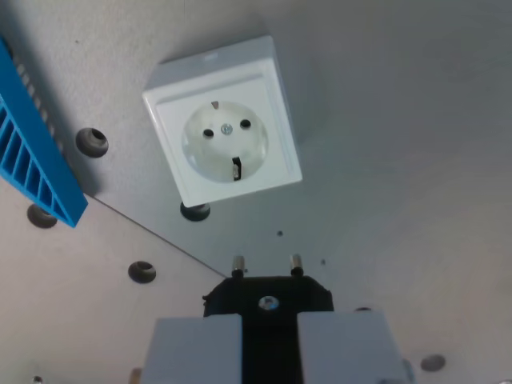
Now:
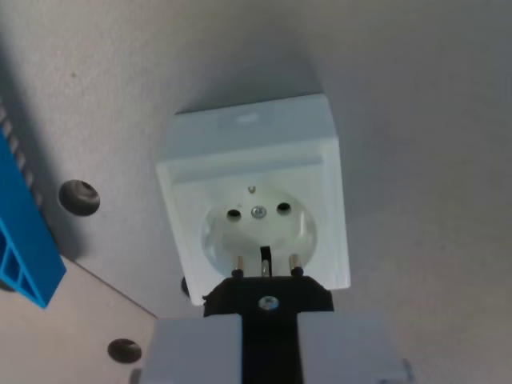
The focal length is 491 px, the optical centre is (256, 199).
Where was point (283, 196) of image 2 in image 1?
[242, 112]
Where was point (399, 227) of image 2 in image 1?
[348, 141]
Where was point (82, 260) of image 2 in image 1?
[100, 195]
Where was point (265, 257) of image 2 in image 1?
[235, 163]
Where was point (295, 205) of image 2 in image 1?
[253, 120]
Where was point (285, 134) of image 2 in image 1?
[236, 61]
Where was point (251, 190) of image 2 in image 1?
[215, 106]
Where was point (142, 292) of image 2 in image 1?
[150, 219]
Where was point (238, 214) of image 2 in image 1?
[211, 133]
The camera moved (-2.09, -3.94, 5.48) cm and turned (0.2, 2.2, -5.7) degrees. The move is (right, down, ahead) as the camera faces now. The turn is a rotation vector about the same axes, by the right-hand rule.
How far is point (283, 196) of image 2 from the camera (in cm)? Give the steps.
Same point in image 1: (242, 112)
Lens distortion: small
Without the rotation = (242, 112) rotated by (-0.2, -2.2, 5.7) degrees = (232, 112)
Parallax in y = 112 − 196 = -84 px
Pixels from centre = 112 − 199 = -87 px
Depth = (focal length × move down − pixels from centre × move ahead) / parallax = (491 × (-3.94) − (-87) × 5.48) / (-84) = (-1934.54 − (-476.76)) / (-84) = -1457.78 / (-84) = 17.4 cm
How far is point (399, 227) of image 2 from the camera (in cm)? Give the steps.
Same point in image 1: (348, 141)
Lens distortion: small
Without the rotation = (348, 141) rotated by (-0.2, -2.2, 5.7) degrees = (334, 152)
Parallax in y = 152 − 227 = -75 px
Pixels from centre = 152 − 199 = -47 px
Depth = (focal length × move down − pixels from centre × move ahead) / parallax = (491 × (-3.94) − (-47) × 5.48) / (-75) = (-1934.54 − (-257.56)) / (-75) = -1676.98 / (-75) = 22.4 cm
